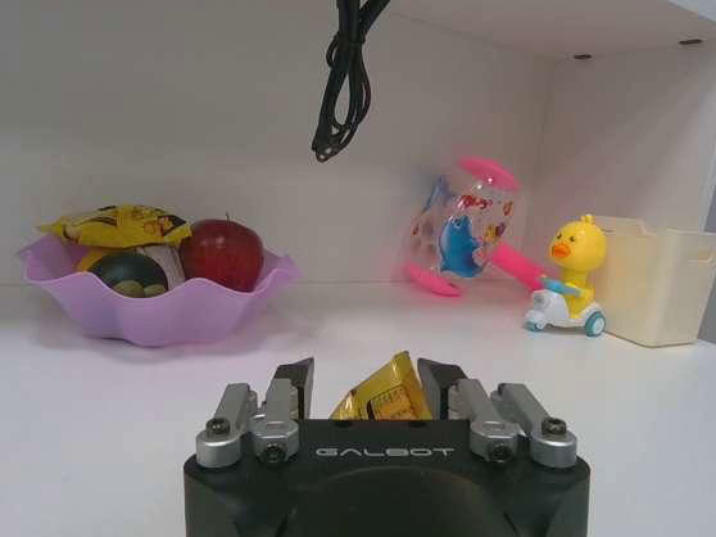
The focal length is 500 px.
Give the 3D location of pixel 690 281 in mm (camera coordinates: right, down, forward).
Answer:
(337, 14, 515)

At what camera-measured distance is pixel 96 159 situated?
0.469 metres

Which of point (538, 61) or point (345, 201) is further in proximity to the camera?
point (538, 61)

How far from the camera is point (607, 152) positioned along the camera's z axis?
2.133 feet

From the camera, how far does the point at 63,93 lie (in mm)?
443

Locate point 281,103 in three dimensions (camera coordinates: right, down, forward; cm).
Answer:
(-8.3, -18.0, 54.2)

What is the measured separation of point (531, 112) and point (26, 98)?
2.029 feet

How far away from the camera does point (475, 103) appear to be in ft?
2.188

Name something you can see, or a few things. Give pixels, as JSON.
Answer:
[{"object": "dangling black cable", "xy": [352, 45]}]

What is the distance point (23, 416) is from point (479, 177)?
1.694 ft

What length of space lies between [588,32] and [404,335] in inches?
16.06

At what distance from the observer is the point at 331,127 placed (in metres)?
0.333

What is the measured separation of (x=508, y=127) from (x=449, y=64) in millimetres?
133

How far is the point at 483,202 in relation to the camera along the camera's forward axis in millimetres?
590

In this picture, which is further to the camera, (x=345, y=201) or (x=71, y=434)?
(x=345, y=201)

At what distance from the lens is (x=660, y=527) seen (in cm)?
23.8

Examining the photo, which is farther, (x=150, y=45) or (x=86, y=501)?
(x=150, y=45)

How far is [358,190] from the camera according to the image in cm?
61.4
